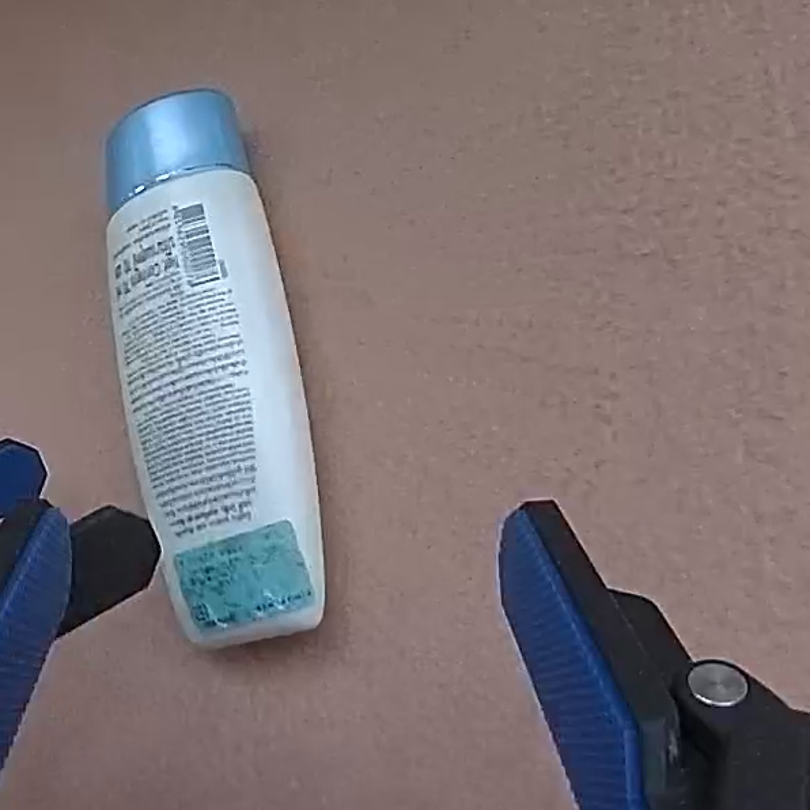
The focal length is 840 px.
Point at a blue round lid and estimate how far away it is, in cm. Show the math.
Location: (190, 131)
Edge pixels: (104, 163), (238, 123)
Span in pixels = sqrt((238 - 104)^2 + (163 - 123)^2) = 140 px
Physical span ≈ 3.8 cm
Distance = focal length * physical span / span in pixels = 840 * 3.8 / 140 = 22.8 cm
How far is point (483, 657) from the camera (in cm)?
16.0
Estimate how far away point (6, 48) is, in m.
0.319
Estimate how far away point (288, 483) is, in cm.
18.2
